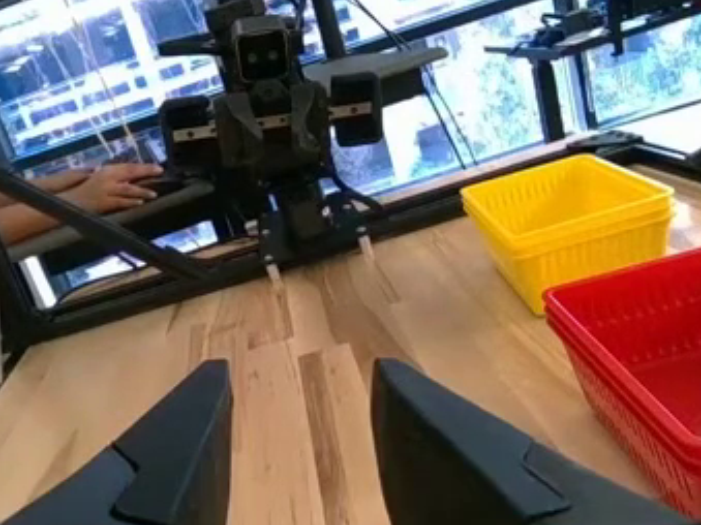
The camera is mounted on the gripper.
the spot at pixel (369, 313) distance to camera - 606 millimetres
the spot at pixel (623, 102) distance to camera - 3202 millimetres
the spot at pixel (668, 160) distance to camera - 779 millimetres
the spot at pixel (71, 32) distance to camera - 2845 millimetres
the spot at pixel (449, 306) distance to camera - 578 millimetres
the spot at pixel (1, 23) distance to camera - 2791 millimetres
